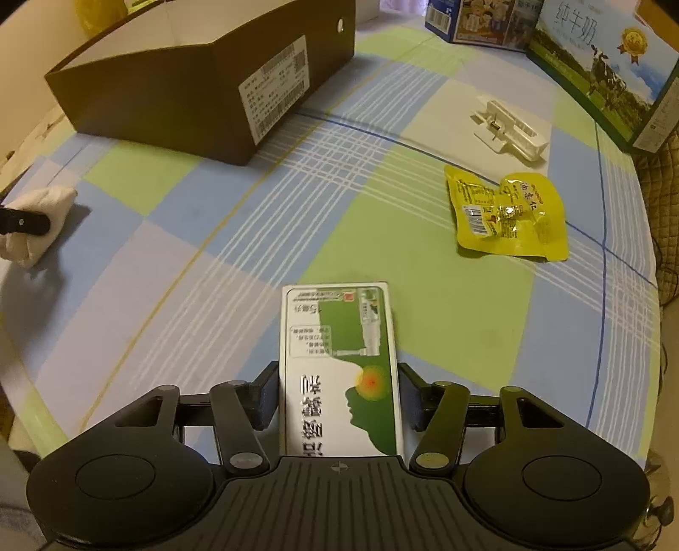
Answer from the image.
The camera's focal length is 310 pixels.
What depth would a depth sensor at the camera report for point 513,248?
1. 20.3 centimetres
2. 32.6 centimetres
1
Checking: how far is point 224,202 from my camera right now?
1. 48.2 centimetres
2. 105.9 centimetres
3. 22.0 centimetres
3
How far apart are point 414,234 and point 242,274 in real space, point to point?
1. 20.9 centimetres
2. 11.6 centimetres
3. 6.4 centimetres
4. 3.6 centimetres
2
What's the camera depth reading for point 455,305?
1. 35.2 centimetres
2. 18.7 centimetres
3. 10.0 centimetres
2
